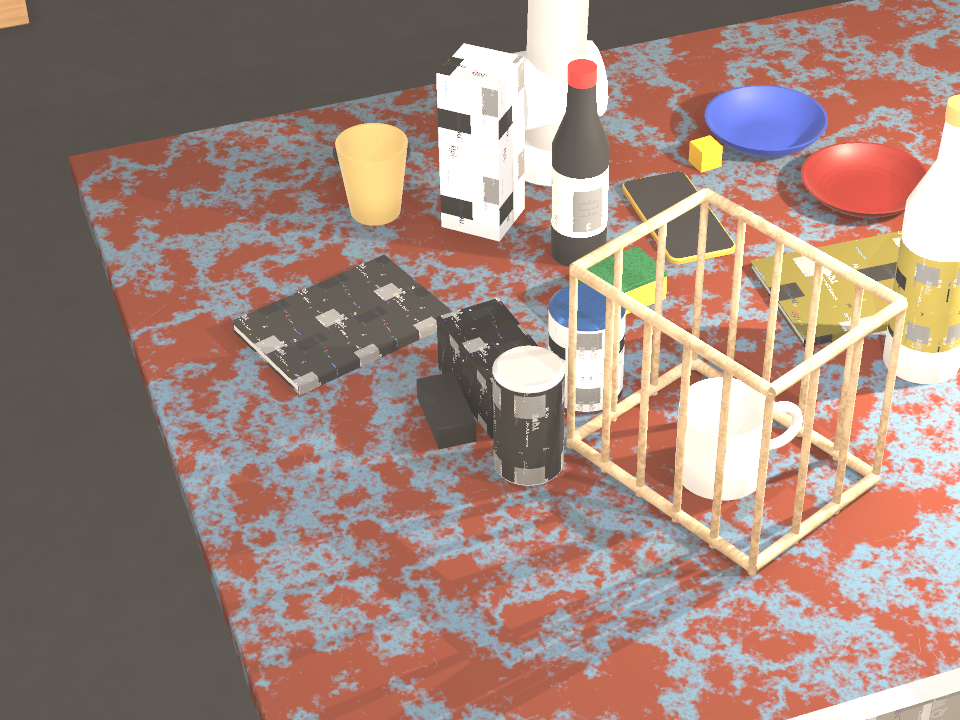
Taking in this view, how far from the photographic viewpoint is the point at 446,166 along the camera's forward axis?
6.793 feet

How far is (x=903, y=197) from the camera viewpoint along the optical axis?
214.7 centimetres

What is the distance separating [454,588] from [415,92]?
837 millimetres

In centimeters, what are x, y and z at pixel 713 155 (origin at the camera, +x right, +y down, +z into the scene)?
(26.7, -23.3, 219.5)

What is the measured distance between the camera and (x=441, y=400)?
6.103 feet

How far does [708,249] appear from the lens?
81.58 inches

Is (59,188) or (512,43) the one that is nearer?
(59,188)

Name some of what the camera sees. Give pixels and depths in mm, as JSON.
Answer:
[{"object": "cup", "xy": [373, 171], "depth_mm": 2073}, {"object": "block", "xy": [446, 410], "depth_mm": 1849}]

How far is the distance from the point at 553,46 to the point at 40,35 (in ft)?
6.775

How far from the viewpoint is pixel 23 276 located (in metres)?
3.252

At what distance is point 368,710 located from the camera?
5.227 ft

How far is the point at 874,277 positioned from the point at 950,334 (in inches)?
6.86

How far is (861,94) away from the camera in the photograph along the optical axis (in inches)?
91.61

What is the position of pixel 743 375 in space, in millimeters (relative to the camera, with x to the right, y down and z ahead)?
(217, 13, 1586)

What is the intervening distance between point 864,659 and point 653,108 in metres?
0.887

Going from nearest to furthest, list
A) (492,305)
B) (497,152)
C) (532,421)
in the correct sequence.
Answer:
(532,421)
(492,305)
(497,152)

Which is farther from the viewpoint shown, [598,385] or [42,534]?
[42,534]

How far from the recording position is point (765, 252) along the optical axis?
2080 millimetres
